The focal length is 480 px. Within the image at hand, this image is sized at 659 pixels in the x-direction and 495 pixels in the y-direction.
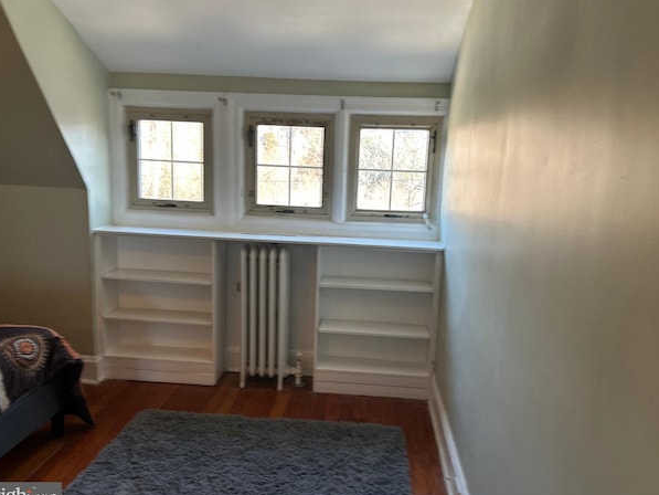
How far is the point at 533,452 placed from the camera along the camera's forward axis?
1224mm

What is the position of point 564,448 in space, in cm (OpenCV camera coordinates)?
(51, 43, 104)

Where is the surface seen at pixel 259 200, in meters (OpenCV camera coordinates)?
(-0.49, -0.33, 3.37)

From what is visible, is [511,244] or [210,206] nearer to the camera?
[511,244]

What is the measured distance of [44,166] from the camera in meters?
2.91

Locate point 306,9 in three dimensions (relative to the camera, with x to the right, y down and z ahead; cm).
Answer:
(-12, -125, 252)

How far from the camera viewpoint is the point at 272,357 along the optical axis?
321 centimetres

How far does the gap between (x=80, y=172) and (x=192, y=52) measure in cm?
101

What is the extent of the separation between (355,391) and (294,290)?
799 mm

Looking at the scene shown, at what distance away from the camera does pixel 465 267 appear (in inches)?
89.9

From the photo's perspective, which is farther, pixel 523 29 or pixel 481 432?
pixel 481 432

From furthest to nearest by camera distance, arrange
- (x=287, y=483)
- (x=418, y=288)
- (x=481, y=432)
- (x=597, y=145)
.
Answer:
(x=418, y=288) > (x=287, y=483) > (x=481, y=432) > (x=597, y=145)

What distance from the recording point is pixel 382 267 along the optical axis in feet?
10.8

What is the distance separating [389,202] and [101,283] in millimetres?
1990

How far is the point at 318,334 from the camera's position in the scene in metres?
3.18

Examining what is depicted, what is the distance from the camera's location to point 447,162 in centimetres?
299

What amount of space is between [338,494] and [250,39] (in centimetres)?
247

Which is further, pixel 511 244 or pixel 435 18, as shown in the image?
pixel 435 18

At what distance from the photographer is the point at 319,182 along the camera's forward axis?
3.32 metres

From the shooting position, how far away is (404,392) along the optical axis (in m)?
3.18

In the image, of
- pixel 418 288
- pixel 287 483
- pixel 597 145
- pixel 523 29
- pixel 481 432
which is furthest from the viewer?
pixel 418 288

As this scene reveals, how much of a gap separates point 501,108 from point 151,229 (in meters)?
2.43

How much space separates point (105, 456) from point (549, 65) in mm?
2546
